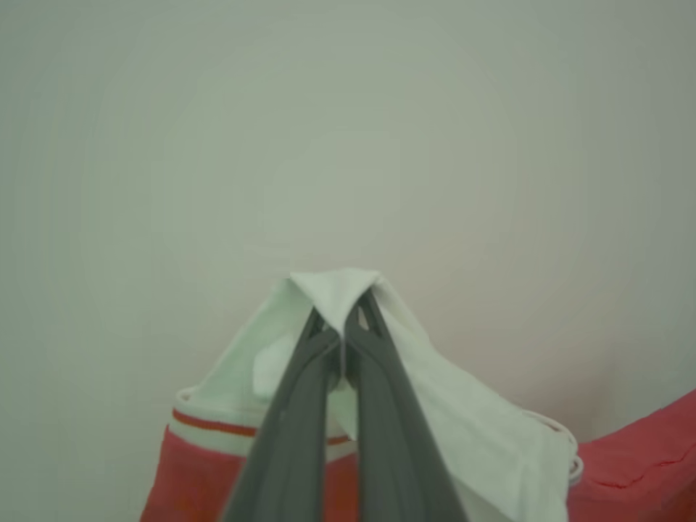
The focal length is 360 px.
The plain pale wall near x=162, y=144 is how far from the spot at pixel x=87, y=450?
Roughly 0.193 m.
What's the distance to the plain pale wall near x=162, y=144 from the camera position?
Approximately 0.215 m.
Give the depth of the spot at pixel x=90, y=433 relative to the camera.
0.195 m from the camera.
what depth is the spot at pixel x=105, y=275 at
I'd say 0.184 m.
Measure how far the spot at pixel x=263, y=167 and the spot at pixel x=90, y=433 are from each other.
Close to 0.193 m.
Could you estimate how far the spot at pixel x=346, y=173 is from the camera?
Approximately 0.239 m.
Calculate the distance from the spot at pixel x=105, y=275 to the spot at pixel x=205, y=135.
0.103 m or so.
